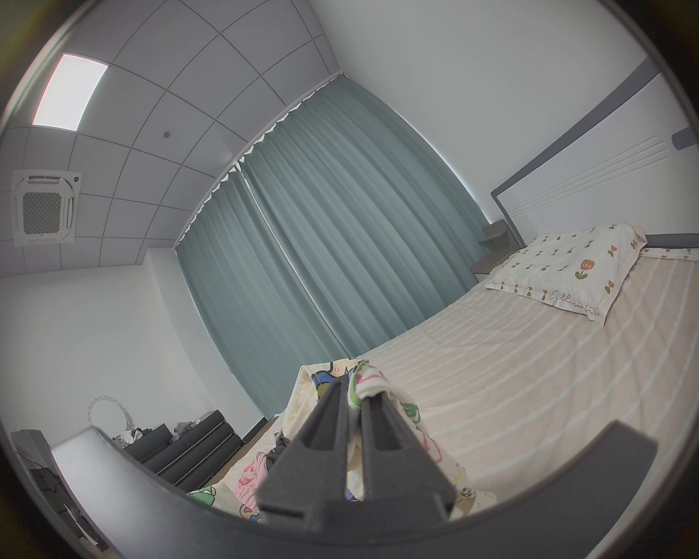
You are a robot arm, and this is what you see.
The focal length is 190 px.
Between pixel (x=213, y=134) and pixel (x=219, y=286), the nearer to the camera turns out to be pixel (x=213, y=134).
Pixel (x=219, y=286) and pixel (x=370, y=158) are 7 ft apart.
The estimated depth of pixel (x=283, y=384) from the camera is 6 ft.
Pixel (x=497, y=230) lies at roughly 4 ft from the camera.
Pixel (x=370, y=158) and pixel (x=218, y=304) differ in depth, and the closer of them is pixel (x=370, y=158).
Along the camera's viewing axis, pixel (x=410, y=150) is 5 ft out.
